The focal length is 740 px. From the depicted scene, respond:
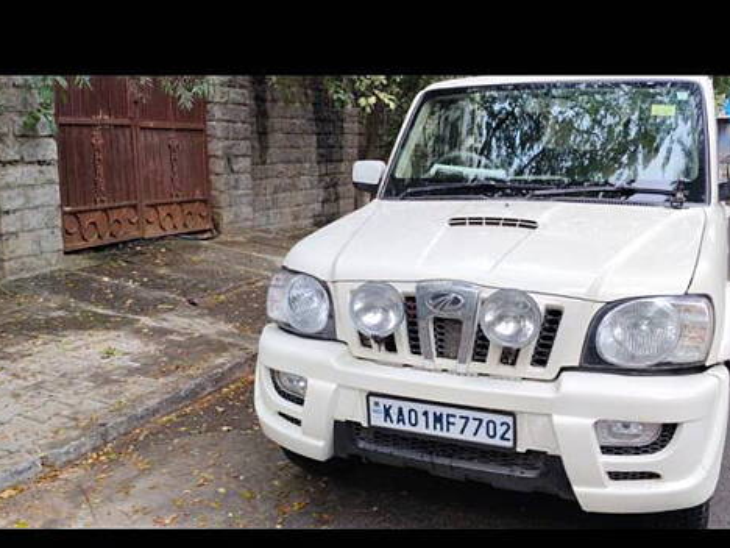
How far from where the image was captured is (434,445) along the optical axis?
287 cm

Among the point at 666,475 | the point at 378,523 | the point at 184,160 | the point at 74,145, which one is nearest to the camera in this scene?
the point at 666,475

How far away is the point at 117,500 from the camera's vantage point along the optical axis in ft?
11.8

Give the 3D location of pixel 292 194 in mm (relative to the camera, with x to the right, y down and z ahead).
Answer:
(-1153, -1265, 11940)

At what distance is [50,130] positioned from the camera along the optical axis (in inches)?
293

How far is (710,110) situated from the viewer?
386cm

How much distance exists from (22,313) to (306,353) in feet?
14.1

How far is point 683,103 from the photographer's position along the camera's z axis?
3.86 m

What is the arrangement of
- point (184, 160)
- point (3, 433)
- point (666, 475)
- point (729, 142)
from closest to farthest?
point (666, 475), point (3, 433), point (184, 160), point (729, 142)

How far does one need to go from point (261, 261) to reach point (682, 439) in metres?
7.02

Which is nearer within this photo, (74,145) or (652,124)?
(652,124)

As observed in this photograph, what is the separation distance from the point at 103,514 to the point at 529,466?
203cm

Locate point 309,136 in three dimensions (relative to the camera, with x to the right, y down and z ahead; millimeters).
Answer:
(-902, -2241, 12275)

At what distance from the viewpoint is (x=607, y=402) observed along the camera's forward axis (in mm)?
2541

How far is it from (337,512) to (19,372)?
2785 millimetres

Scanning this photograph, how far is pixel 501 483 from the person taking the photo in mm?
2739

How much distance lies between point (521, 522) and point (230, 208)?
7.80 meters

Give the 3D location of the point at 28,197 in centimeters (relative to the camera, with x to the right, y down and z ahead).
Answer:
(-323, -73, 730)

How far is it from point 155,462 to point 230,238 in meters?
6.46

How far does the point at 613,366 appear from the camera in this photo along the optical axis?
103 inches

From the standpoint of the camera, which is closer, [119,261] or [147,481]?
[147,481]

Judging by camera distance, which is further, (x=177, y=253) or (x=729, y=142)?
(x=729, y=142)

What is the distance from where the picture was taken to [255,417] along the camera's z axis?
15.2 feet
